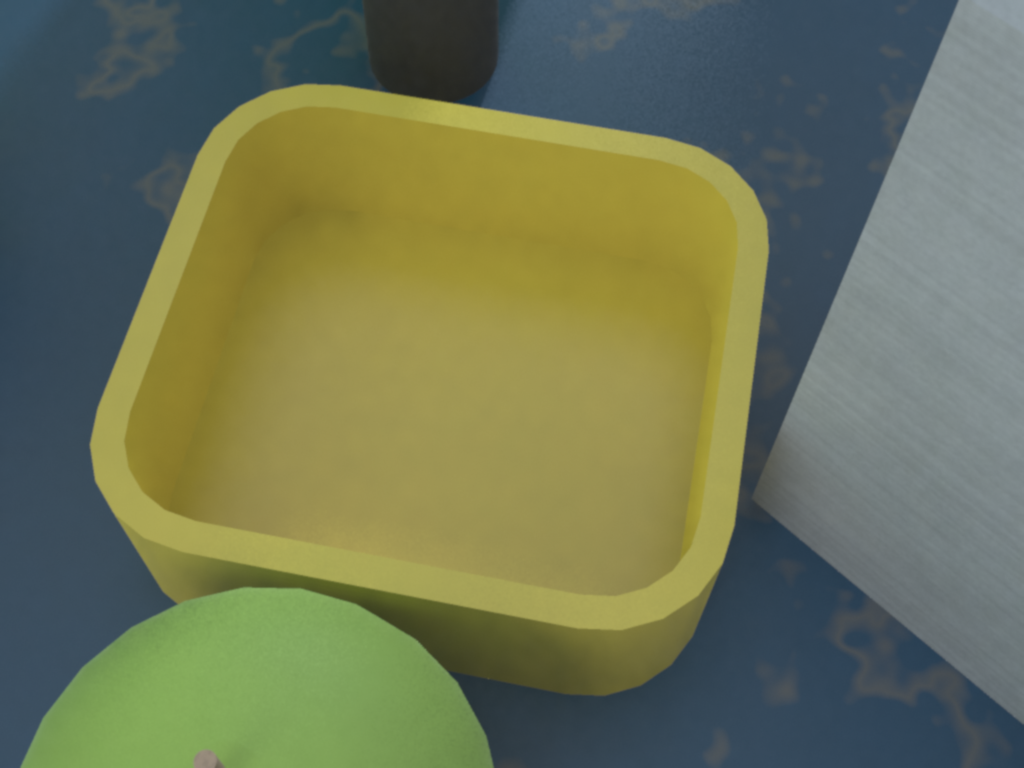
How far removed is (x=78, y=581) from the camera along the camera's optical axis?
0.225 metres

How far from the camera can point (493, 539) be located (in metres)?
0.226

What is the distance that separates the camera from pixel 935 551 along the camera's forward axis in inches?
7.88

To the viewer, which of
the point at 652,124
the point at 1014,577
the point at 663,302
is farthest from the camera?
the point at 652,124

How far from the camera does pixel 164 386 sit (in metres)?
0.217

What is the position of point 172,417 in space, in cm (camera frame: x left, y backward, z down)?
(5.7, -22.3, 0.6)

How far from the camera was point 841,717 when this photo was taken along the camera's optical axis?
0.215 metres

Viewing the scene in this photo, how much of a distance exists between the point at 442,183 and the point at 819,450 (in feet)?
0.284

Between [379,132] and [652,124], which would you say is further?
[652,124]

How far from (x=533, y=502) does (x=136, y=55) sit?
13.3 centimetres

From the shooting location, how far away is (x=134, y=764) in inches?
6.04

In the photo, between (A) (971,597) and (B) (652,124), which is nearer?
(A) (971,597)

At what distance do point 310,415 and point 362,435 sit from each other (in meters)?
0.010

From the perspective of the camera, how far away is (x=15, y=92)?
277mm

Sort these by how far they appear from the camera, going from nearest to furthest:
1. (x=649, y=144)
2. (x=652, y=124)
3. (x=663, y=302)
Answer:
(x=649, y=144) → (x=663, y=302) → (x=652, y=124)

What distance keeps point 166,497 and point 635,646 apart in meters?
0.085

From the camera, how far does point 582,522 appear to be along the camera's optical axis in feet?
0.748

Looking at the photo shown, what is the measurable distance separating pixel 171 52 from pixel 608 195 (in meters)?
0.106

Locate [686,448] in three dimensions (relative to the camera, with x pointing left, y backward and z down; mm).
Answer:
(-31, -235, 11)

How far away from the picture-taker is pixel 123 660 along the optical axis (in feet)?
0.544

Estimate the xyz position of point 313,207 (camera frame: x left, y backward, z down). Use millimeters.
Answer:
(38, -258, -34)

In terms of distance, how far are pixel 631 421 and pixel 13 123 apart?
142 mm
